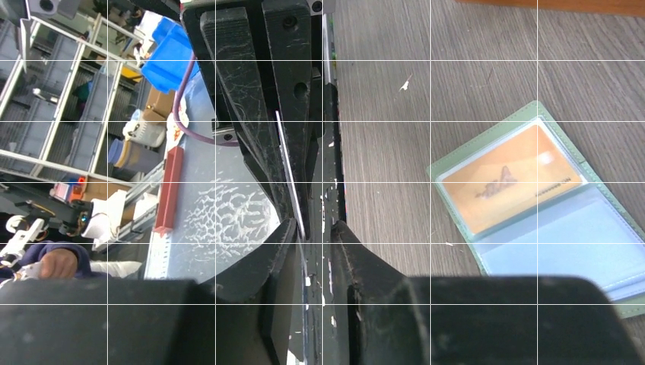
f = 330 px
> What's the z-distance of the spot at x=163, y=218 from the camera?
71.4 cm
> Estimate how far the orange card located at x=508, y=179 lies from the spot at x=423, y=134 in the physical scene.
10.7 cm
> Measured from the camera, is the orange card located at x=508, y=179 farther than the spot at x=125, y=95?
No
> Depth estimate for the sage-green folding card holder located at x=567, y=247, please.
23.2 cm
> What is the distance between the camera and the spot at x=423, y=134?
34.7 cm
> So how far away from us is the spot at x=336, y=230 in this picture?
12.6 cm
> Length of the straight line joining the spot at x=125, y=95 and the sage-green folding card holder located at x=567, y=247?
457.7 cm
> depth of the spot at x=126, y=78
397.3 cm
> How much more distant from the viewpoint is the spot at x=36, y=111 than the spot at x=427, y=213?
305.0 cm
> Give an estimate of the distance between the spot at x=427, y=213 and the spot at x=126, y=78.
459.5 cm
